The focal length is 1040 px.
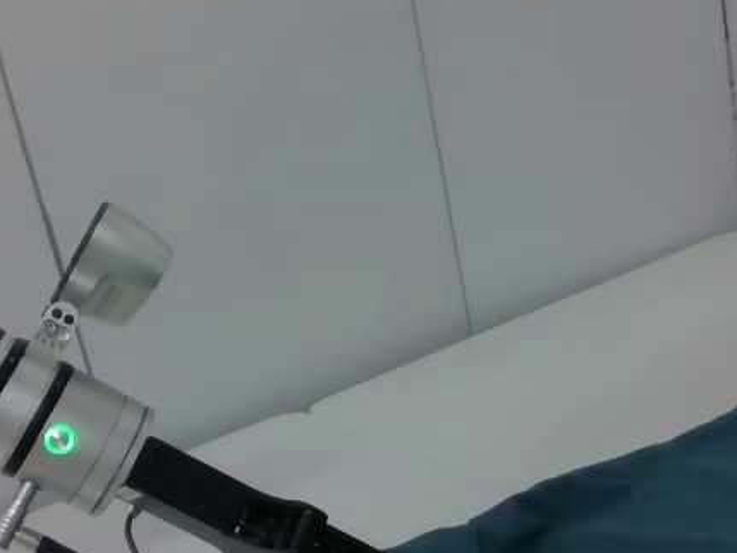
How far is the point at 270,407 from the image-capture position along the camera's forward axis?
0.968m

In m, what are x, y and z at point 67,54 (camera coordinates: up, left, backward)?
(0.179, 0.242, -0.837)

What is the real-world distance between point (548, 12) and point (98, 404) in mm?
727

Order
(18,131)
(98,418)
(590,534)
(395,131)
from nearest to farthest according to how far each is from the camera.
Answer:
1. (98,418)
2. (590,534)
3. (18,131)
4. (395,131)

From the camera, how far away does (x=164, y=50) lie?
0.875 m

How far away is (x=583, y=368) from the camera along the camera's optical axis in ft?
2.968

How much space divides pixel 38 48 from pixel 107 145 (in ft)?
0.301

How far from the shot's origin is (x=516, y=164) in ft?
3.508

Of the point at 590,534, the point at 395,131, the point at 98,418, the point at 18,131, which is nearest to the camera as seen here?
the point at 98,418

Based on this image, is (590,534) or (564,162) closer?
(590,534)

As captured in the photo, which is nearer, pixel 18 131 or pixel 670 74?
pixel 18 131

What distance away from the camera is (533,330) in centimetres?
103.7

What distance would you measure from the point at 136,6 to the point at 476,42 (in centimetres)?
33.9

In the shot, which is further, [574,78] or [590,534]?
[574,78]

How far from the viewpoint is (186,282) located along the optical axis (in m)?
0.911

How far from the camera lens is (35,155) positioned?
0.834 meters

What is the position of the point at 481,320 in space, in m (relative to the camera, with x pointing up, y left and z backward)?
(-0.045, -0.116, -1.076)

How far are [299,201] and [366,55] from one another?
0.487 ft

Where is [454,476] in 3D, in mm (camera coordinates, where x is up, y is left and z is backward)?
(-143, -61, -741)

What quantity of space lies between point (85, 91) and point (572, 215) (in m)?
0.528

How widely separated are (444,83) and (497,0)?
98 mm

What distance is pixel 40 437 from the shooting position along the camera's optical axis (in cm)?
47.3

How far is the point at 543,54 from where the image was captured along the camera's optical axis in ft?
3.503
